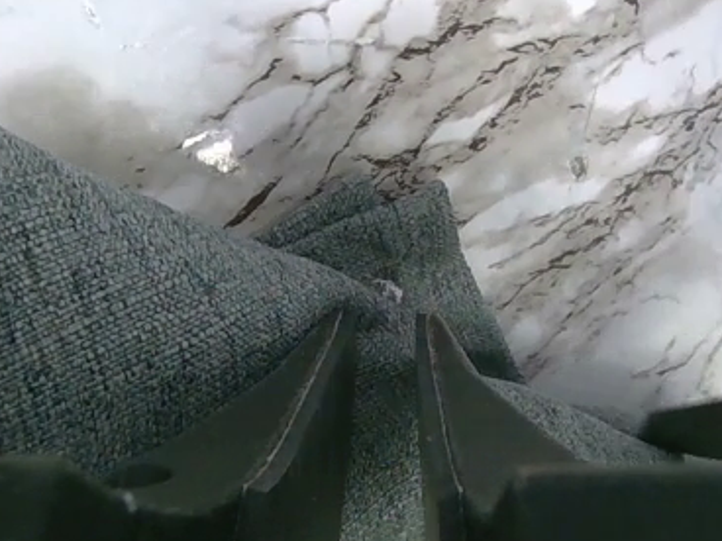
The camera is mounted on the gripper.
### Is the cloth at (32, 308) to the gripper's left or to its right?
Easy: left.

